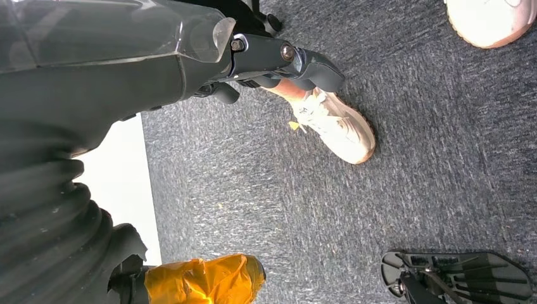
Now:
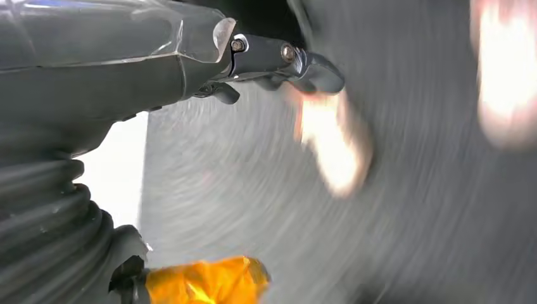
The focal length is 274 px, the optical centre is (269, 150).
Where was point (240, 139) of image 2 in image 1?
[244, 149]
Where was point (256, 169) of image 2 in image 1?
[270, 171]
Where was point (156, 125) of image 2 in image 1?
[161, 169]
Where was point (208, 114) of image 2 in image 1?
[205, 139]
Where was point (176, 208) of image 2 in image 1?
[209, 239]
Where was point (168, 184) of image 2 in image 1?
[193, 220]
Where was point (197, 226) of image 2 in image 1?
[235, 248]
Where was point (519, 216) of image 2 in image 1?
out of view
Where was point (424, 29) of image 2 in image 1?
out of view
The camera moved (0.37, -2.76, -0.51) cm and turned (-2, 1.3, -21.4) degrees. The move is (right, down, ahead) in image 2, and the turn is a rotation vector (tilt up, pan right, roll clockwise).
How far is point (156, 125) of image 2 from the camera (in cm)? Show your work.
In image 1: (161, 169)
Lens distortion: small
Corrected for the turn = (161, 169) rotated by (2, -1.3, 21.4) degrees = (156, 118)
Parallax in y = 118 - 125 = -7 px, too small to triangulate
Depth ≈ 115.0 cm
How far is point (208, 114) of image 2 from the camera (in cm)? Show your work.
In image 1: (205, 139)
Lens distortion: small
Corrected for the turn = (205, 139) rotated by (2, -1.3, 21.4) degrees = (209, 106)
Parallax in y = 106 - 114 = -8 px, too small to triangulate
Depth ≈ 95.0 cm
